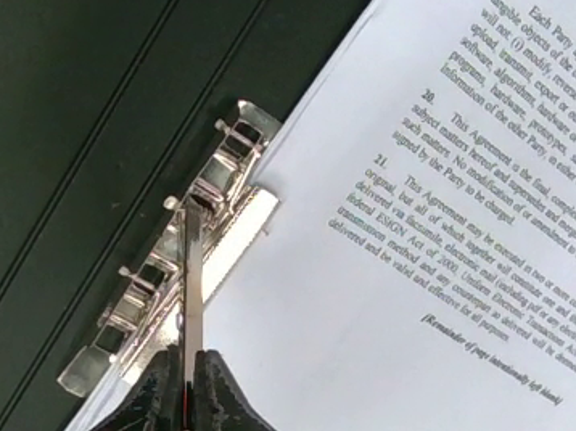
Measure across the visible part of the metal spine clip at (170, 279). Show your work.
Actual span ≈ 9.2 cm
Edges: (104, 382), (275, 119)
Span in the image = √((275 − 104)² + (382 − 119)²) = 314 px
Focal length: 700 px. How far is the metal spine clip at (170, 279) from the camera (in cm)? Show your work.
Distance from the camera = focal length × actual span ÷ span in the image = 700 × 9.2 ÷ 314 = 20.5 cm
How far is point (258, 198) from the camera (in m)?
0.20
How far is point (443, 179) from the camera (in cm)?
20.6
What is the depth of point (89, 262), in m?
0.20
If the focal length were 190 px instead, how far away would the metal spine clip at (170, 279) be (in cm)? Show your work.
Distance from the camera = focal length × actual span ÷ span in the image = 190 × 9.2 ÷ 314 = 5.6 cm
